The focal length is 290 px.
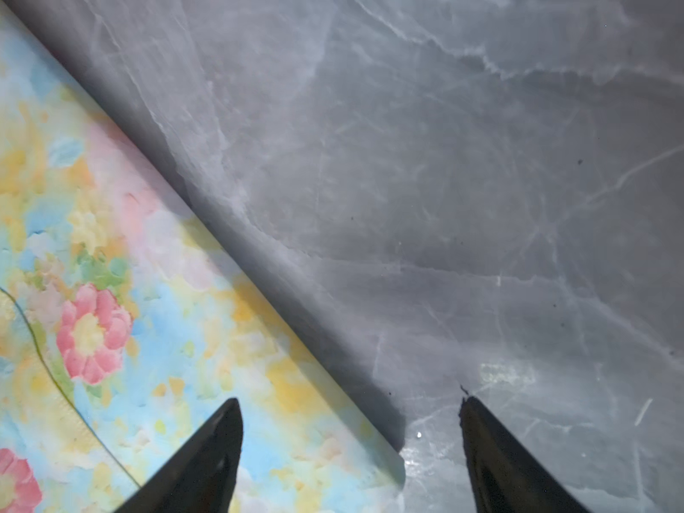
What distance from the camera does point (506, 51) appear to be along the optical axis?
0.375 ft

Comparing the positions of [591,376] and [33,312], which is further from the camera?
[33,312]

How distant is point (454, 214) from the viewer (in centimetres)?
12.2

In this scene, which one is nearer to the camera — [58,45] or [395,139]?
[395,139]

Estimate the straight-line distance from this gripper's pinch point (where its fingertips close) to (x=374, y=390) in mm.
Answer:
41

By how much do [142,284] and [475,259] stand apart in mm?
153

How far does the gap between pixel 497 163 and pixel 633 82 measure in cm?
5.5

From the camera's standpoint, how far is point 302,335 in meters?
0.140

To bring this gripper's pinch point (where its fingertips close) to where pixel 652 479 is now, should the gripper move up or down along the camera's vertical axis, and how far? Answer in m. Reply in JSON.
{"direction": "down", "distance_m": 0.034}

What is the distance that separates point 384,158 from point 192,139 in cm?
9.8

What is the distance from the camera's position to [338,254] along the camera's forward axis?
13.4 centimetres

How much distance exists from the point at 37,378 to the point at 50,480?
58 mm

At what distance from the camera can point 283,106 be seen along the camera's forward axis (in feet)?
0.446

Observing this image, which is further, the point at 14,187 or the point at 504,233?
the point at 14,187

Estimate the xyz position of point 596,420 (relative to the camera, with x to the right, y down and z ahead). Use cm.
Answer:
(10.4, 6.2, 11.4)

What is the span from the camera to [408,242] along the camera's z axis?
127mm

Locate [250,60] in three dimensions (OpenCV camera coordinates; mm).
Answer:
(-44, -88, 138)

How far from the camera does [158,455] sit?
5.79 inches

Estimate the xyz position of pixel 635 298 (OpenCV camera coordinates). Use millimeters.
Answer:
(115, 15, 109)

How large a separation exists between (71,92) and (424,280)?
0.201m

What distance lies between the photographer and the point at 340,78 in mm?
130

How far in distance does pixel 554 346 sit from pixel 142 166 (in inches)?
8.02

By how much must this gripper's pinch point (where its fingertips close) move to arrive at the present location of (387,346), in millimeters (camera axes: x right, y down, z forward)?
(17, -11, 35)

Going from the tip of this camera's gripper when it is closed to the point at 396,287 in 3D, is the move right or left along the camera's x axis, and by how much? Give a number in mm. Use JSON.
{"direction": "right", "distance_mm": 21}

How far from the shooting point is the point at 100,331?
0.487 feet
